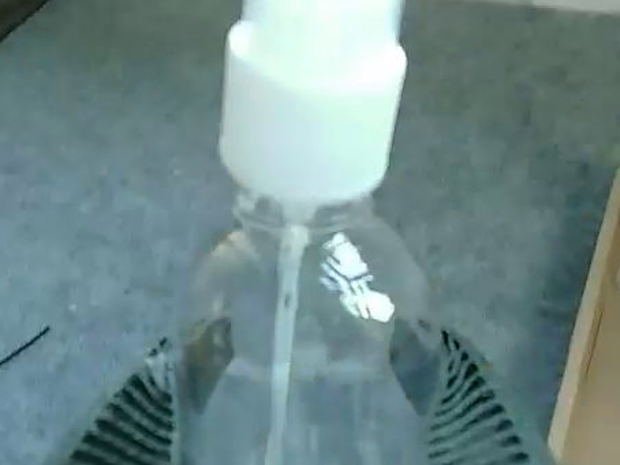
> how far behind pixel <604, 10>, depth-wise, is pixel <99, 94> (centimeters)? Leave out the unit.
11.2
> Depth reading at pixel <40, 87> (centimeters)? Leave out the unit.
53.5
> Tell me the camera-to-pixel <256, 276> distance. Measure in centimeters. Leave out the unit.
8.6
